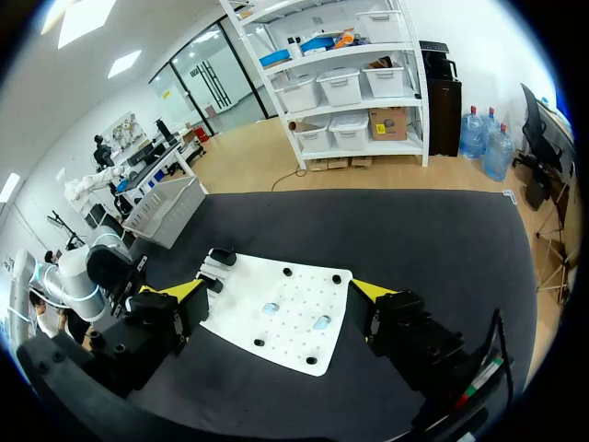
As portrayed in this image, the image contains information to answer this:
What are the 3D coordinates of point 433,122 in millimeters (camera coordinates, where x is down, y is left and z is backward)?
(-772, -1255, -1133)

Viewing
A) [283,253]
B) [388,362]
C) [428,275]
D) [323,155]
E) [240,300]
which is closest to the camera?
[388,362]

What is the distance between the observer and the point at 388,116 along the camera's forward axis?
1250mm

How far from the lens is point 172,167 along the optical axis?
11.200ft

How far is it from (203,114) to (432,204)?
15.817 feet

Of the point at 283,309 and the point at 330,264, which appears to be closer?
the point at 283,309

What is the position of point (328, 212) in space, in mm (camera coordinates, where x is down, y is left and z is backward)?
(-5, -85, -364)

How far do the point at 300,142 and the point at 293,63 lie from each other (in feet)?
2.500

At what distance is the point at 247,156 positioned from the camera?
8.716 feet

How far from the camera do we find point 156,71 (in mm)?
2934

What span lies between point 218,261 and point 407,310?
34.2 cm

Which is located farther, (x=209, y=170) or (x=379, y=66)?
(x=209, y=170)

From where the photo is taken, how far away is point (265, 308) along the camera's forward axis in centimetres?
25.2

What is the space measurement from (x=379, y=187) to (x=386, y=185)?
0.064 meters

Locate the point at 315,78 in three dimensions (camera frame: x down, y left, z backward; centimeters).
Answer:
(-104.2, -24.4, -121.1)

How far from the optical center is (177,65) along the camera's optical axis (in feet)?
9.364

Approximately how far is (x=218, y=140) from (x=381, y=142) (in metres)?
3.432

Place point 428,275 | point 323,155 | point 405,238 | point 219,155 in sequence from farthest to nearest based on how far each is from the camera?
1. point 219,155
2. point 323,155
3. point 405,238
4. point 428,275

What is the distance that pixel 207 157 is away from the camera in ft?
10.968

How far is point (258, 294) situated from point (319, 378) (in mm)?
165

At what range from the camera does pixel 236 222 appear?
0.449 meters

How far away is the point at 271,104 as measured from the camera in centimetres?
334.3

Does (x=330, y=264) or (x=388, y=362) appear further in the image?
(x=330, y=264)
